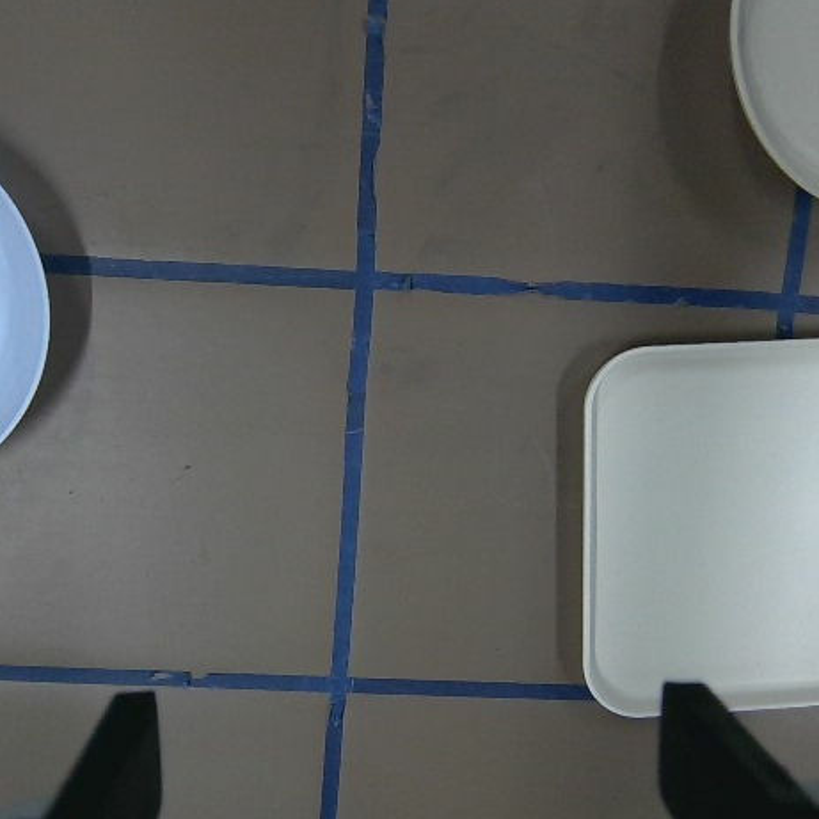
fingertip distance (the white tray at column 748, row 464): 38.5 centimeters
